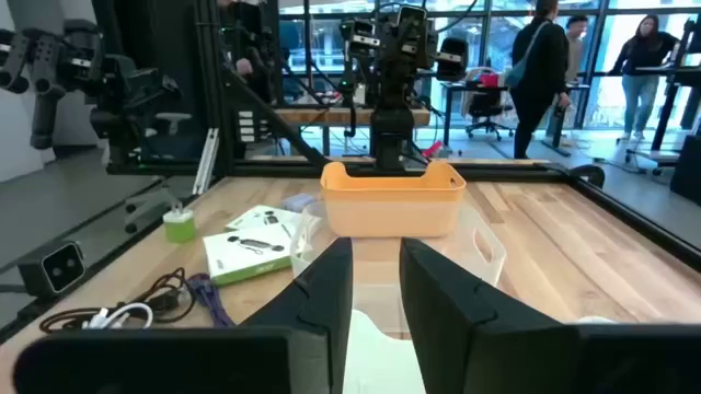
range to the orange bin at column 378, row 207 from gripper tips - 0.37 m.
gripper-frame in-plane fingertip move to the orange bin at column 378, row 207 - Right by 0.03 m; down by 0.13 m.
